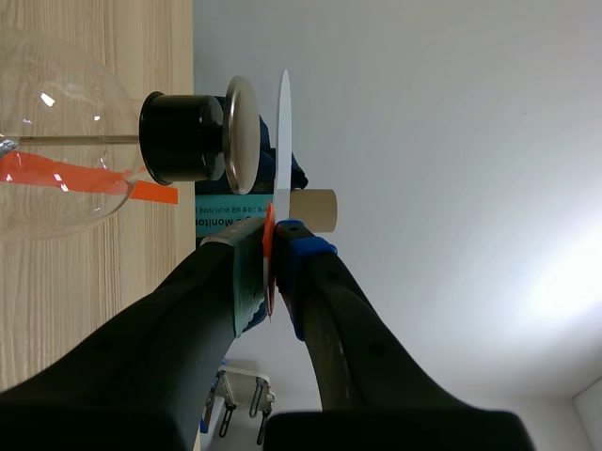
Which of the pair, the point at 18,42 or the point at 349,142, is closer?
the point at 18,42

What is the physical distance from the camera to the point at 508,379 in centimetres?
209.4

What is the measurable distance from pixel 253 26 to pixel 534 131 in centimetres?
83.2

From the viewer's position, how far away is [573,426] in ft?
7.04

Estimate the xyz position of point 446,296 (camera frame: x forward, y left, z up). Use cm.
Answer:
(158.1, -60.1, -31.5)

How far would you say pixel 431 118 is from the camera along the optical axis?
104.2 cm

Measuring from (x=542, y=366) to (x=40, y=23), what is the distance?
2.44 metres

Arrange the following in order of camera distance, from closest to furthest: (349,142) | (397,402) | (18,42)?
(397,402) < (18,42) < (349,142)

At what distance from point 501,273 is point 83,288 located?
151.8 cm

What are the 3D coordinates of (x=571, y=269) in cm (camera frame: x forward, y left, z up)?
(141.6, -103.1, -17.9)

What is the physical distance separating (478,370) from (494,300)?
0.69 m

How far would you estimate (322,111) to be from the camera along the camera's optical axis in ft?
3.42

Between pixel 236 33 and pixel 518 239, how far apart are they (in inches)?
45.65

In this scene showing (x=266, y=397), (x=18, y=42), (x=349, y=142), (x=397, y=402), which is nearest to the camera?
(x=397, y=402)

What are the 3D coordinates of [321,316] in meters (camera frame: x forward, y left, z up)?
(0.084, -0.003, -0.021)

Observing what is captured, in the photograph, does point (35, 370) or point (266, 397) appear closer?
point (35, 370)

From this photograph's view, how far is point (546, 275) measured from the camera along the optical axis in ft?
4.76

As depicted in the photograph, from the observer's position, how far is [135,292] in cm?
36.0

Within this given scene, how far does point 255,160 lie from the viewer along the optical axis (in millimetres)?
173

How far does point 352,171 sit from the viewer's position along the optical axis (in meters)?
1.17

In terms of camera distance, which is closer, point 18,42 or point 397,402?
point 397,402

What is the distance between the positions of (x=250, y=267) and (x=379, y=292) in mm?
1535

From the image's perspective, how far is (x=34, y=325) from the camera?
0.23 metres
